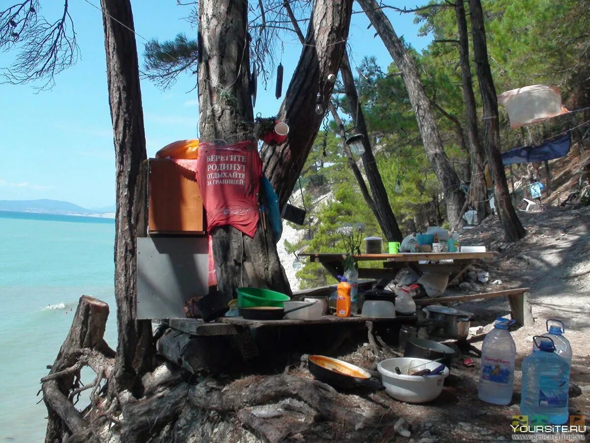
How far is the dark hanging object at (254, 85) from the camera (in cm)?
445.7
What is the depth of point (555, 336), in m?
3.172
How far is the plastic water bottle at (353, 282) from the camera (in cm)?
413.7
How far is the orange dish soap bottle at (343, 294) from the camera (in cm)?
377.5
